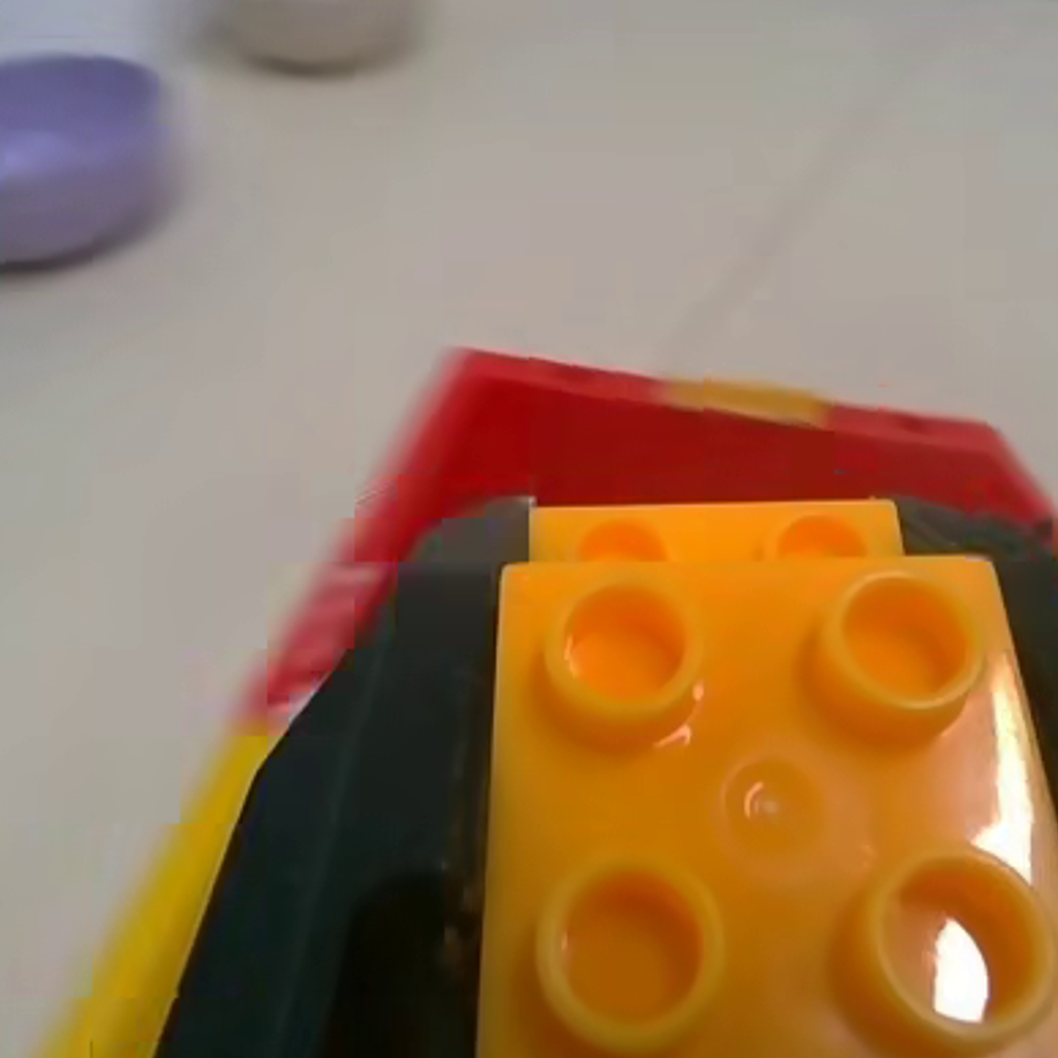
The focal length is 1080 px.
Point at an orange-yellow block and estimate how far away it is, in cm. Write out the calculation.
Pixel: (775, 854)
Endpoints: (492, 820), (1053, 820)
Span in pixels = 1053 − 492 = 561 px
Real span ≈ 3.1 cm
Distance from the camera = focal length × real span / span in pixels = 1080 × 3.1 / 561 = 6.0 cm
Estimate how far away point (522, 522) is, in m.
0.080
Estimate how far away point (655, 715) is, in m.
0.061
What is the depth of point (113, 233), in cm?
47.6
